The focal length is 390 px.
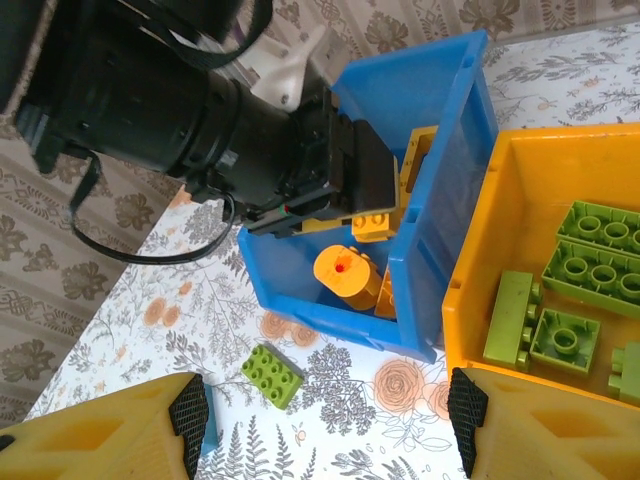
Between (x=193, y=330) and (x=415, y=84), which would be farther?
(x=193, y=330)

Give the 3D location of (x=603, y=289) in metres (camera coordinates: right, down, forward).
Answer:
(0.178, 0.032, 0.245)

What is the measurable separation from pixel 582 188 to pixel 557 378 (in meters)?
0.135

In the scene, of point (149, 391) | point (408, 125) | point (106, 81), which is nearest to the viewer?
point (149, 391)

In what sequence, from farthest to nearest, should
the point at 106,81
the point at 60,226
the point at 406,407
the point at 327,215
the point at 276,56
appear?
the point at 60,226 > the point at 406,407 > the point at 276,56 > the point at 327,215 > the point at 106,81

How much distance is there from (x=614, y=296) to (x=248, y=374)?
0.977ft

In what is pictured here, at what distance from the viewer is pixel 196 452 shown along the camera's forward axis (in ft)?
0.288

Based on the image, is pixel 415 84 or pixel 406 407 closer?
pixel 406 407

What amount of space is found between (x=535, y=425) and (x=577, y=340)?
210mm

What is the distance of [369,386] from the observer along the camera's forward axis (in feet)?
1.022

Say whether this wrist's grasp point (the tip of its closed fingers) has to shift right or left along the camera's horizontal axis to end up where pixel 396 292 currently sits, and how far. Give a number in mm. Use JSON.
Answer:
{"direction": "right", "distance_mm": 44}

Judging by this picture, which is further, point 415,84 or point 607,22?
point 607,22

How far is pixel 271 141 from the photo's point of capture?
0.196 meters

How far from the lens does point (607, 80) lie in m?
0.347

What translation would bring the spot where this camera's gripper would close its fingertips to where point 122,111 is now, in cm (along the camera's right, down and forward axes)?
(-8.0, -8.6, 5.8)

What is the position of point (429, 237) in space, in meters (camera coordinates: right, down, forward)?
(0.067, -0.001, 0.247)

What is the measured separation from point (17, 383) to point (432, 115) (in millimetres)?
705

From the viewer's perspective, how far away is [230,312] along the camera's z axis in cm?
44.3

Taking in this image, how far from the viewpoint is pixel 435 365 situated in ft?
0.963

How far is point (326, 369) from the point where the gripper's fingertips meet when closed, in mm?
259

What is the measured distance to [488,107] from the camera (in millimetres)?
310

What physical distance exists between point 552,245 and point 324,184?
0.201 meters

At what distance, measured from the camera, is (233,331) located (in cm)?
42.4

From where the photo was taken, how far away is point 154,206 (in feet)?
2.356

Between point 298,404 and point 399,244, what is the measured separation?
0.616ft

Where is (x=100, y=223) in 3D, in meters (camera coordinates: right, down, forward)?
(-0.374, -0.027, 0.652)

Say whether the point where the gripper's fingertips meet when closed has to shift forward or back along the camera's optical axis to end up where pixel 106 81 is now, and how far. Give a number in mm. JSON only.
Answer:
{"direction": "forward", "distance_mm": 51}
